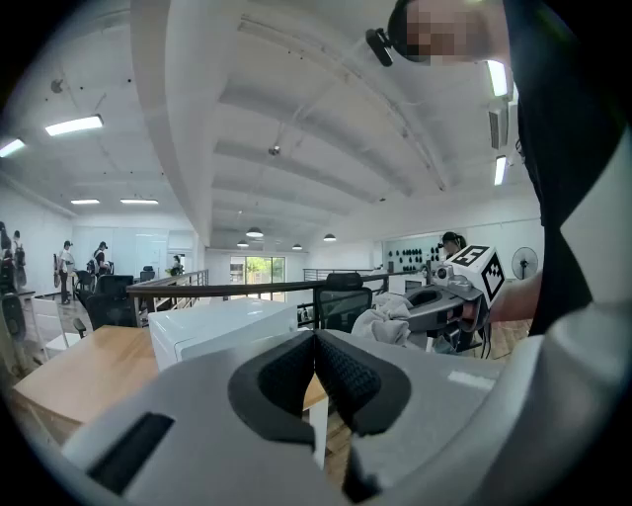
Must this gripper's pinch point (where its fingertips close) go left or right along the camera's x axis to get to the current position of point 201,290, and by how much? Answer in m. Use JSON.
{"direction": "left", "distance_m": 0.847}

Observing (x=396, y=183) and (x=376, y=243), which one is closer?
(x=396, y=183)

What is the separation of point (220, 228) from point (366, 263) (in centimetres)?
625.6

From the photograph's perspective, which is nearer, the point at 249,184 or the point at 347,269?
the point at 249,184

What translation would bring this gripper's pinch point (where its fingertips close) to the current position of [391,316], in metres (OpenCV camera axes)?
(0.092, 0.030, 0.068)

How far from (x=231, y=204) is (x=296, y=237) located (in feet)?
9.500

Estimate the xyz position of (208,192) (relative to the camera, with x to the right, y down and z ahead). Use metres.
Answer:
(-3.175, -1.841, 3.712)

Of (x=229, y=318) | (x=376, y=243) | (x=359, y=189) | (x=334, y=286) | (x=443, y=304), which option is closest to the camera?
(x=443, y=304)

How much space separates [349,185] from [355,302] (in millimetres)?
4188

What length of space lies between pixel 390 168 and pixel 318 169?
6.268ft

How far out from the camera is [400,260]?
5672 mm

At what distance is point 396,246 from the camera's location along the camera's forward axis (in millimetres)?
5792

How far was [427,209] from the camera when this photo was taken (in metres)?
4.302

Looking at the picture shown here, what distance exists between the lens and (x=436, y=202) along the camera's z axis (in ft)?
13.401

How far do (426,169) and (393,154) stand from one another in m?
1.163

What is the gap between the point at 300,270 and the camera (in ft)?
20.482

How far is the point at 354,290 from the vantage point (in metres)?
1.355

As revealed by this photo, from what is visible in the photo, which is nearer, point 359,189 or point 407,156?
point 407,156

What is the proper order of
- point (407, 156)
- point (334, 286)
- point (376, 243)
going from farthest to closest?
point (376, 243), point (407, 156), point (334, 286)

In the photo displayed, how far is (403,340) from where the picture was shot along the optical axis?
0.551 ft

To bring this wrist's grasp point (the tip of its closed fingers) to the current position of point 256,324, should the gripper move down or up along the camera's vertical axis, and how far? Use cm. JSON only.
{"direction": "down", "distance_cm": 15.2}

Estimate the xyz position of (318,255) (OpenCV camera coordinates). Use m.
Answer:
(0.113, 0.060, 6.372)

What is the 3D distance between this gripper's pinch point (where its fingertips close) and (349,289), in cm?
132.1

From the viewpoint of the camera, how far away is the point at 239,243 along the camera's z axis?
5759 mm

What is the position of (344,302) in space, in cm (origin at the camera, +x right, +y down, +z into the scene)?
(25.8, 44.6, 131.6)

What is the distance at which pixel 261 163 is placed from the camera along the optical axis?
3.064m

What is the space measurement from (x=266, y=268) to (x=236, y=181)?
3.464 m
